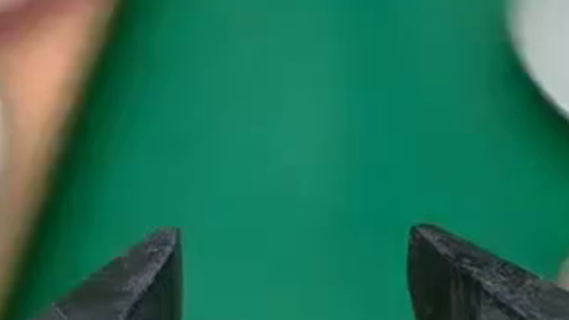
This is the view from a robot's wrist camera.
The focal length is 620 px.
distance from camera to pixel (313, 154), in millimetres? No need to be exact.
Approx. 363 millimetres.

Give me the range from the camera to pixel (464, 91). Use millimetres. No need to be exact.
Approx. 379 millimetres.

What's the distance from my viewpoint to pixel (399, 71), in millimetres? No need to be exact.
Approx. 390 millimetres.

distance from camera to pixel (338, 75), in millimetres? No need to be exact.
Approx. 391 millimetres.

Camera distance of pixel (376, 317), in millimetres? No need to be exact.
Approx. 313 millimetres.

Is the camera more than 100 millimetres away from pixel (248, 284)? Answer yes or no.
Yes.

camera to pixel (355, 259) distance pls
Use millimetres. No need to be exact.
Approx. 328 millimetres.

